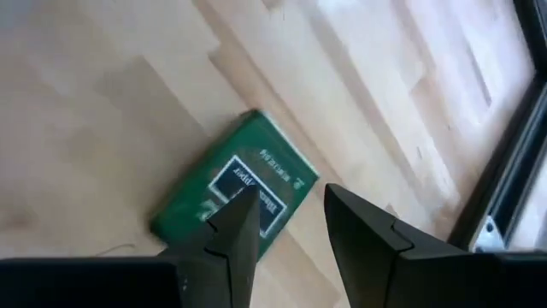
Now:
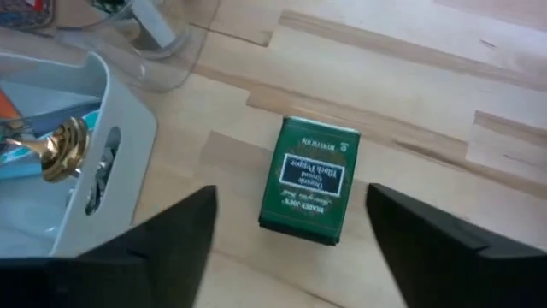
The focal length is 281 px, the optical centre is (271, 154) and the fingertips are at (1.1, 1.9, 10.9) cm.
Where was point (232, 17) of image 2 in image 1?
out of view
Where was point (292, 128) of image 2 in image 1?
[258, 128]
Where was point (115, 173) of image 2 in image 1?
out of view
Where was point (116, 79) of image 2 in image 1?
out of view
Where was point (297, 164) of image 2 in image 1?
[240, 176]
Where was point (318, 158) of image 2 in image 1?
[267, 182]
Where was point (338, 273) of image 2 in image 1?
out of view
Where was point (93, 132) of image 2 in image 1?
out of view
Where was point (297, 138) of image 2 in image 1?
[257, 144]
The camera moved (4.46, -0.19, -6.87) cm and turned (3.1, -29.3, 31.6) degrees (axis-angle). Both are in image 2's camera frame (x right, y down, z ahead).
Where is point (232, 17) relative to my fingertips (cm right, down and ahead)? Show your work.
Same point in image 1: out of view, so can't triangulate
Depth ≈ 26.0 cm
Right of the camera = (x − centre x) × depth / focal length = (232 − 271) × 26.0 / 281 = -3.6 cm
Down from the camera = (y − centre y) × depth / focal length = (17 − 154) × 26.0 / 281 = -12.7 cm
Offset = (right, down, depth) − fingertips = (-3.6, -12.7, 26.0) − (1.1, 1.9, 10.9) = (-4.7, -14.6, 15.1) cm
Would the fingertips close on that exact spot? no
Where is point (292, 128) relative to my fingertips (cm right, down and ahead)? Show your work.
Same point in image 1: (258, 128)
Lens distortion: small
Without the rotation = (258, 128) rotated by (-3.1, 29.3, -31.6) degrees = (394, 111)
Shift in x = 394 − 292 = 102 px
Pixels from centre = 394 − 271 = 123 px
Depth = (focal length × move right − pixels from centre × move ahead) / shift = (281 × 4.46 − 123 × (-6.87)) / 102 = (1253.26 − (-845.01)) / 102 = 2098.27 / 102 = 20.6 cm
Right of the camera = (x − centre x) × depth / focal length = (292 − 271) × 20.6 / 281 = 1.5 cm
Down from the camera = (y − centre y) × depth / focal length = (128 − 154) × 20.6 / 281 = -1.9 cm
Offset = (right, down, depth) − fingertips = (1.5, -1.9, 20.6) − (1.1, 1.9, 10.9) = (0.4, -3.8, 9.7) cm
Would the fingertips close on that exact spot? no
